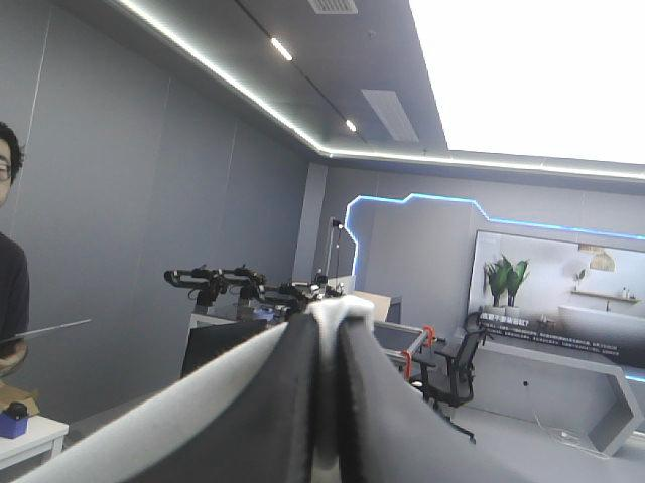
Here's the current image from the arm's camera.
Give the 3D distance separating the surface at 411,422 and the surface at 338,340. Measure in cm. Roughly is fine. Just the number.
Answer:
3
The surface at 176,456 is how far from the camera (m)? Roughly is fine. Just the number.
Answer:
0.06
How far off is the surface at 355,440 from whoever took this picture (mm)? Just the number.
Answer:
72
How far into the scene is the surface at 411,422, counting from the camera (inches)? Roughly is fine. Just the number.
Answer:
3
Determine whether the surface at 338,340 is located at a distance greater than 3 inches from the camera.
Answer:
yes
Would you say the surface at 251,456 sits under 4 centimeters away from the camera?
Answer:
no
